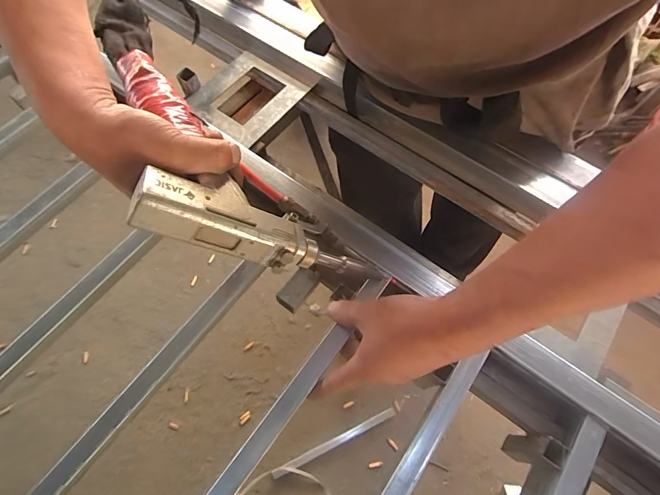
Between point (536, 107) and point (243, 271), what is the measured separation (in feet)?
1.162

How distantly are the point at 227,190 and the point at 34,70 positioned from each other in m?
0.152

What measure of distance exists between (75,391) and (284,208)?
1010 mm

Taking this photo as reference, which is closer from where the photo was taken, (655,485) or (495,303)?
(495,303)

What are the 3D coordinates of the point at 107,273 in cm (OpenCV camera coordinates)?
(-23.7, 2.8, 40.3)

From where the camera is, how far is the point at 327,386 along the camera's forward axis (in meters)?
0.353

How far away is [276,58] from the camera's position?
1.783 feet

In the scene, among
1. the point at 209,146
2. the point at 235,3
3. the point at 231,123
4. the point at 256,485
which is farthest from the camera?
the point at 256,485

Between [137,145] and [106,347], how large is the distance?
1.015 meters

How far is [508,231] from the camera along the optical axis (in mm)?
451

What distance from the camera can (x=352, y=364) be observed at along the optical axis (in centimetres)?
33.8

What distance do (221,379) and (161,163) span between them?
93.4 centimetres

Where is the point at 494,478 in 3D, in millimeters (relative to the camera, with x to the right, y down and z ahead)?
(436, 612, 1003)

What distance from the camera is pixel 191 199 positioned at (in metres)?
0.277

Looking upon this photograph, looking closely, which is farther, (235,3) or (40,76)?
(235,3)

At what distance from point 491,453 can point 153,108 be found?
1.146 meters

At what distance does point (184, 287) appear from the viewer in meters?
1.197

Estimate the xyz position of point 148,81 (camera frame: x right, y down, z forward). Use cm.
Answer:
(-16.2, -14.8, 33.7)

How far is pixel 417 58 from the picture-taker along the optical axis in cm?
27.6

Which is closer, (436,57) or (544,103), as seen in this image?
(436,57)

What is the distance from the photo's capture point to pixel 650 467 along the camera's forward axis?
0.363 meters

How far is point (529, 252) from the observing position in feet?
0.829

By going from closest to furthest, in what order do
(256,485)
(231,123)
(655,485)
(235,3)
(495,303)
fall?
(495,303) → (655,485) → (231,123) → (235,3) → (256,485)
